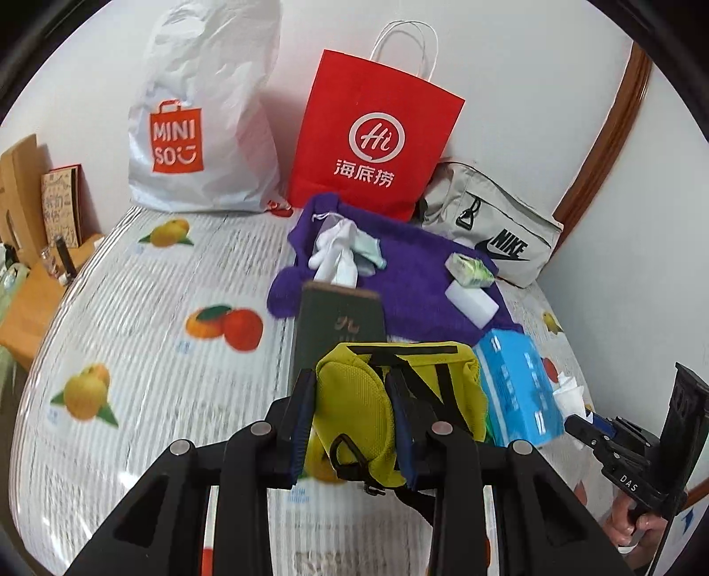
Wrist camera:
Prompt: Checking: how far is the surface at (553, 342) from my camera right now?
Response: Roughly 44.3 centimetres from the viewpoint.

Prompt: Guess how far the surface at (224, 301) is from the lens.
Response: Its depth is about 27.8 centimetres.

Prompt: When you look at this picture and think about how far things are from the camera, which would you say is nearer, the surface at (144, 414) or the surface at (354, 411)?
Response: The surface at (354, 411) is in front.

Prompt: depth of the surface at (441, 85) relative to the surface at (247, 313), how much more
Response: Around 9.0 centimetres deeper.

